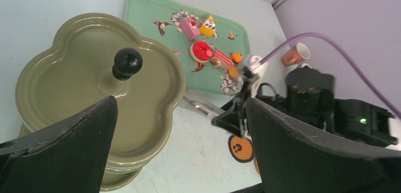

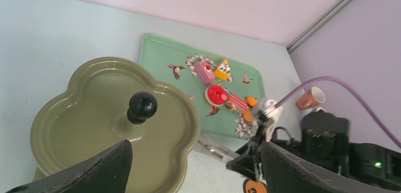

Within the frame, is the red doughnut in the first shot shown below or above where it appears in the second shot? above
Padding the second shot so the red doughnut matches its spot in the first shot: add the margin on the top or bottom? bottom
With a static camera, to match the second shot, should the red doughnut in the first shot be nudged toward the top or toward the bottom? toward the bottom
